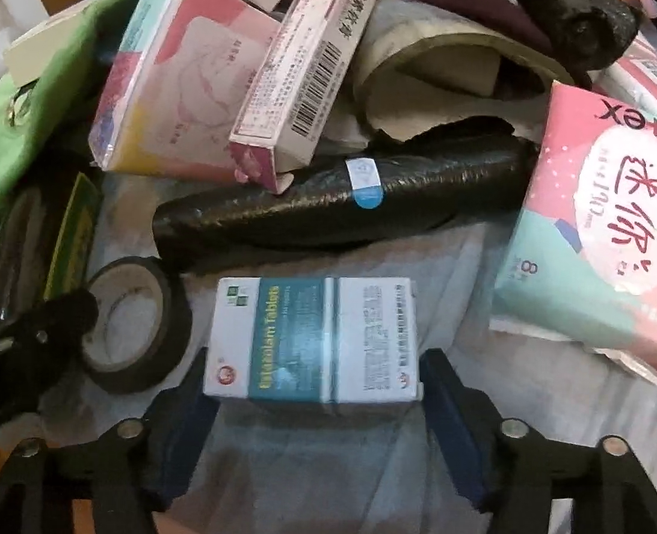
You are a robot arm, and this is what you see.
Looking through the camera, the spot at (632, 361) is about 89 mm away.
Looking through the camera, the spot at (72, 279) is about 150 mm away.
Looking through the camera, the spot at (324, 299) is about 106 mm away.
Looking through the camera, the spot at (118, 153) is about 112 mm away.
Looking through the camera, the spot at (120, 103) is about 108 mm away.
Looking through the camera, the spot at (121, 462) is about 60 mm away.
